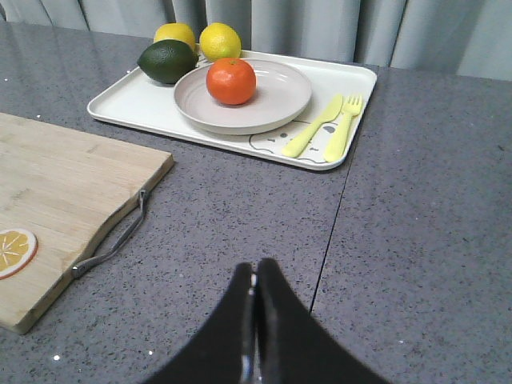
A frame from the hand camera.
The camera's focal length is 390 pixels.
How far away does the plate seen at (x=282, y=96) sit from the point where this was shot (cm)? Reply in plain English. 58.5 cm.
More than 10 cm wide: is that true of the orange seen at (x=230, y=76)? no
